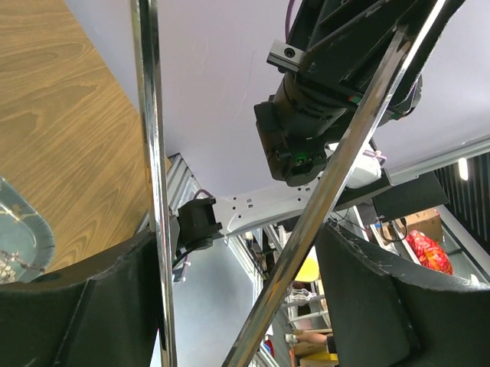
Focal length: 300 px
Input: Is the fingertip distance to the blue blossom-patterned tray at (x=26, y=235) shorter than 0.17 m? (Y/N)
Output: N
